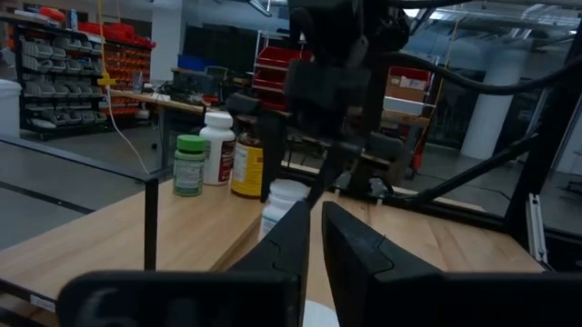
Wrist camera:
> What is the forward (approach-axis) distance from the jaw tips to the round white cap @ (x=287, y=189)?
~177 mm
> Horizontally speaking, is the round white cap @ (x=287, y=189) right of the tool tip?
no
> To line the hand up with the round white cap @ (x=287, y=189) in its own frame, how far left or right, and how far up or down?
16 mm to the left, 68 mm down
